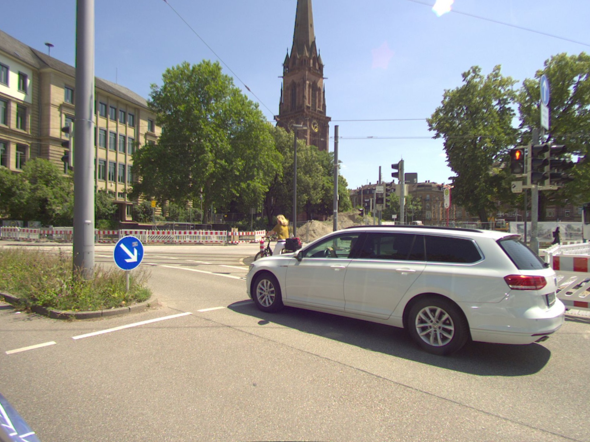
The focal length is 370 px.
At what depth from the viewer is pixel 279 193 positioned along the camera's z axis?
53.0m

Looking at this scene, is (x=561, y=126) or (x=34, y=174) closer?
(x=34, y=174)

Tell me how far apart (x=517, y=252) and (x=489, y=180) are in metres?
45.6

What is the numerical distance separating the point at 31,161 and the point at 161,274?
114 ft

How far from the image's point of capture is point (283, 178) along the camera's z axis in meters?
51.0

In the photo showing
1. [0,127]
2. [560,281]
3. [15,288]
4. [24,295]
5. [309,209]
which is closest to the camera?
[560,281]

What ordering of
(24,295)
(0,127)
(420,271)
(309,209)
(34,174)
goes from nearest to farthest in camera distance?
(420,271)
(24,295)
(34,174)
(0,127)
(309,209)

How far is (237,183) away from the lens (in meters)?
42.9

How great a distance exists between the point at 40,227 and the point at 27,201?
271cm

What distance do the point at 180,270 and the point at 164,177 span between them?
31.0 m

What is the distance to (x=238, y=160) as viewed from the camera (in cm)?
4990

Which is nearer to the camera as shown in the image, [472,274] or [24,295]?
[472,274]

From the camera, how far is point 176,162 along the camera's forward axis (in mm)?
41775

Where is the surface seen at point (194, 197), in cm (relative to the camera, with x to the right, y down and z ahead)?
(-1233, -275, 4475)

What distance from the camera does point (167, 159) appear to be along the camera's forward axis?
41.1 metres

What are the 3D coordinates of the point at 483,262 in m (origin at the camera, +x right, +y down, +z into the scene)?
(2.01, 0.43, 3.97)

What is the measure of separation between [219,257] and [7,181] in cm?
3306

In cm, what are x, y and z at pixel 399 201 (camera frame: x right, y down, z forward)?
(326, -59, 1150)

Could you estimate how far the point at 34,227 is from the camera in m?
36.6

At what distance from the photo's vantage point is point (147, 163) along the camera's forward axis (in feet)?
132

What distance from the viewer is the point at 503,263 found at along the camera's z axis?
3837 millimetres

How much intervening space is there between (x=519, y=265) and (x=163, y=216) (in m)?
67.2

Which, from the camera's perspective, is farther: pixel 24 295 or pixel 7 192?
pixel 7 192
